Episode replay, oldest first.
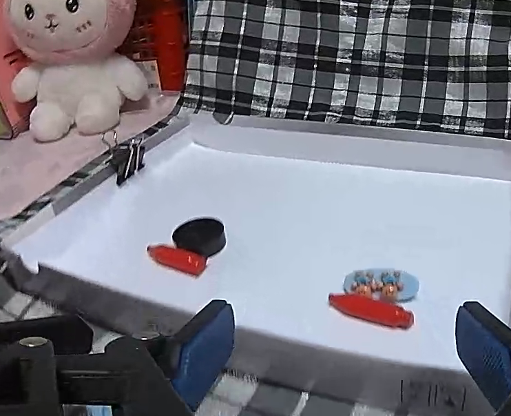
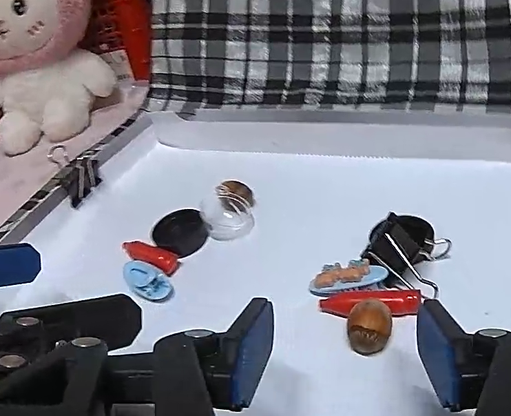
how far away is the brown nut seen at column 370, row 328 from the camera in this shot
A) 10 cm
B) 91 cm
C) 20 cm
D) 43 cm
C)
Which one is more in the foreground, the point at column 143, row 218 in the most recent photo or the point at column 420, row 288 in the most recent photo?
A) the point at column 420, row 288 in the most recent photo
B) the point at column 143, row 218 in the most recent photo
A)
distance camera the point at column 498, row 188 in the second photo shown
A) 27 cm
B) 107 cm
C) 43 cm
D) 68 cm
A)
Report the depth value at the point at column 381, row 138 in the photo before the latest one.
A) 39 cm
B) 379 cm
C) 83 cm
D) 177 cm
A)
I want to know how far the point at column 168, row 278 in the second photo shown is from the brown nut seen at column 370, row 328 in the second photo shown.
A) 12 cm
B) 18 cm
A)
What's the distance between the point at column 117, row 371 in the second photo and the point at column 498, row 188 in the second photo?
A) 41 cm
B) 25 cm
B)
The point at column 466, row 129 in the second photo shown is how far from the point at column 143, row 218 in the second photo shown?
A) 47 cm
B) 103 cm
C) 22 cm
C)
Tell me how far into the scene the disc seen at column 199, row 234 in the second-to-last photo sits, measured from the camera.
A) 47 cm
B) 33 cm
B)
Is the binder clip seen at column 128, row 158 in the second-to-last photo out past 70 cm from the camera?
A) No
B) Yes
A)
